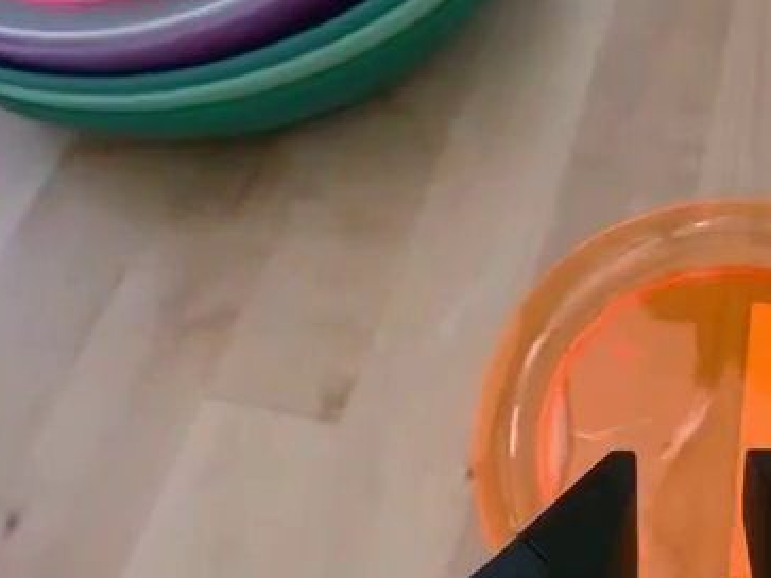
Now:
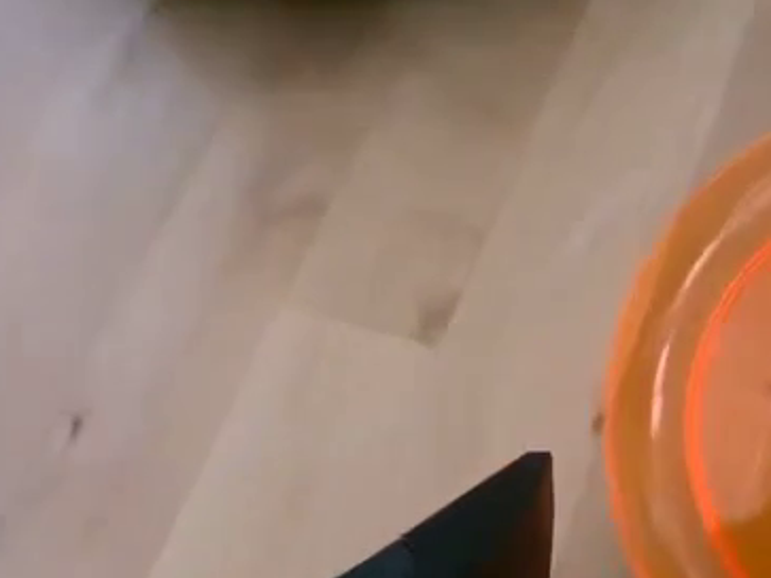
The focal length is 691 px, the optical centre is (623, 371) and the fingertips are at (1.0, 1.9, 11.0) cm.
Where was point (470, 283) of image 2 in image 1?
[363, 370]
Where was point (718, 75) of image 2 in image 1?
[550, 193]
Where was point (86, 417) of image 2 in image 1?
[21, 513]
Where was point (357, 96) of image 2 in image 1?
[259, 225]
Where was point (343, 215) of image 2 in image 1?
[253, 321]
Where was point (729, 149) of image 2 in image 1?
[560, 251]
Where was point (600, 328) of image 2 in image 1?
[468, 398]
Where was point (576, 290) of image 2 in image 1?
[448, 369]
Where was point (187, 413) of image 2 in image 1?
[119, 499]
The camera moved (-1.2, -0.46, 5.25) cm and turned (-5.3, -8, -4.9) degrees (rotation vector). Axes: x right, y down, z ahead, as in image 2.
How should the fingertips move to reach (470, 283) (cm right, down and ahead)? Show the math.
Match in image 1: (363, 370)
Lens distortion: small
Corrected for the turn = (363, 370) rotated by (5.3, 8, 4.9) degrees = (471, 290)
Disparity in y = 290 − 283 = 7 px, too small to triangulate
Depth ≈ 17.6 cm
Right of the camera = (x − centre x) × depth ÷ focal length = (470 − 623) × 17.6 ÷ 691 = -3.9 cm
Down from the camera = (y − centre y) × depth ÷ focal length = (283 − 371) × 17.6 ÷ 691 = -2.2 cm
From the fingertips = (right, down, depth) − fingertips = (-3.9, -2.2, 17.6) − (1.0, 1.9, 11.0) = (-4.9, -4.1, 6.6) cm
Between the fingers? no
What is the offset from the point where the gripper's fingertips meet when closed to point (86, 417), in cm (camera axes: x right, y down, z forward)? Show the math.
Match in image 1: (21, 513)
Lens distortion: small
Corrected for the turn = (21, 513) rotated by (5.3, 8, 4.9) degrees = (172, 394)
Disparity in x = 172 − 86 = 86 px
Pixels from centre = 172 − 623 = -451 px
Depth = (focal length × move right − pixels from centre × move ahead) ÷ disparity = (691 × (-1.2) − (-451) × 5.25) ÷ 86 = (-829.2 − (-2367.75)) ÷ 86 = 1538.55 ÷ 86 = 17.9 cm
Right of the camera ≈ -14.1 cm
Down from the camera ≈ 1.2 cm
From the fingertips = (right, down, depth) − fingertips = (-14.1, 1.2, 17.9) − (1.0, 1.9, 11.0) = (-15.1, -0.7, 6.9) cm
Between the fingers? no
